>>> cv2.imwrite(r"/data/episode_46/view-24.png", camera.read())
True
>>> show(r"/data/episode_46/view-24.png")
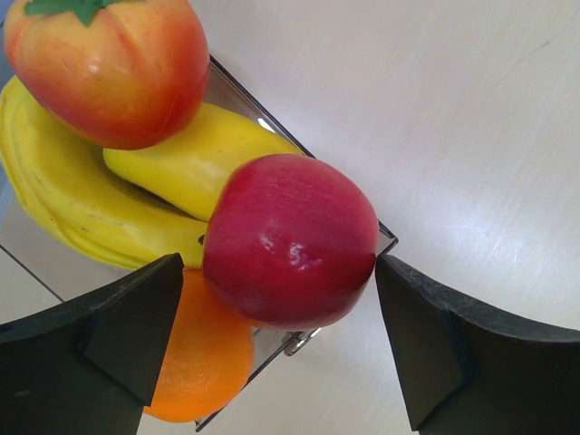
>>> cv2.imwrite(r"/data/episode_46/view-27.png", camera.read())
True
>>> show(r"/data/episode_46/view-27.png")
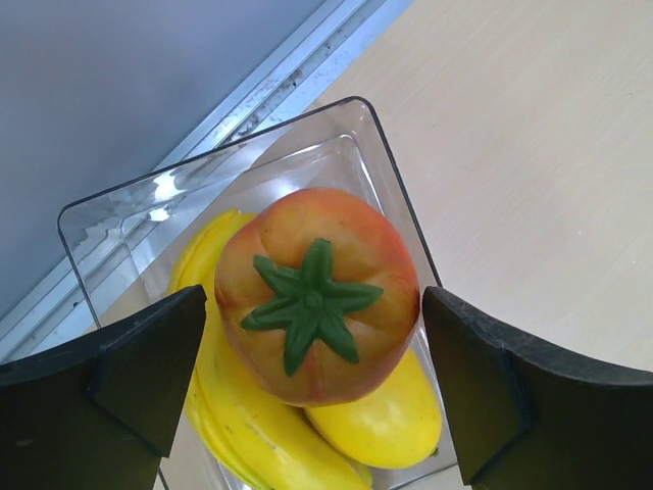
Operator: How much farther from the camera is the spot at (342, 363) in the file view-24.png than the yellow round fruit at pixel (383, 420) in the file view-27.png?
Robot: 0.07 m.
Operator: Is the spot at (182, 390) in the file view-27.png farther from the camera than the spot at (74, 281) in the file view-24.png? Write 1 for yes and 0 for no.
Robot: 0
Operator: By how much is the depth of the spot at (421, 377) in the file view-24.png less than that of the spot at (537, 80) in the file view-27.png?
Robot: 0.15 m.
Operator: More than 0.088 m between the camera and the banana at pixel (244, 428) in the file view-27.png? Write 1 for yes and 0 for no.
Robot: 1
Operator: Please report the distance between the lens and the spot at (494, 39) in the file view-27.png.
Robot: 0.25 m.
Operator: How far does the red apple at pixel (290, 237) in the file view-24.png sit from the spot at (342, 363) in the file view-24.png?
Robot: 0.17 m.
